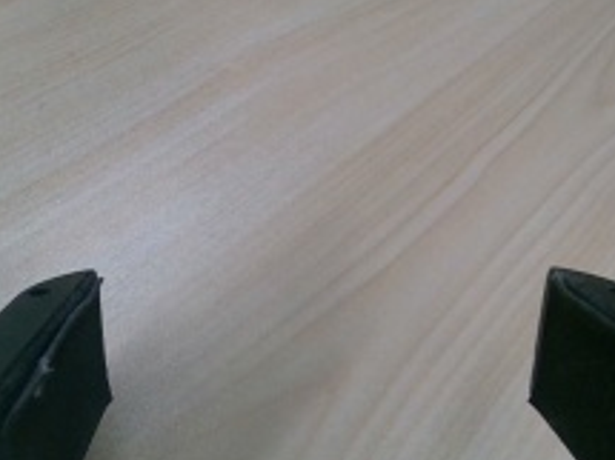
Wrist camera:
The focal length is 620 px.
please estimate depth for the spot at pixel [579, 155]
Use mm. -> 199
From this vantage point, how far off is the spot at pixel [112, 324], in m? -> 0.123
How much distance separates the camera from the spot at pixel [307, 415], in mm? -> 129
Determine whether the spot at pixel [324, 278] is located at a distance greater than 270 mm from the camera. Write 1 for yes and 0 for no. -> 0
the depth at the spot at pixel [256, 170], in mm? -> 153
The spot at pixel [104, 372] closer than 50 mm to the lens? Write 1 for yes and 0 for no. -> 0
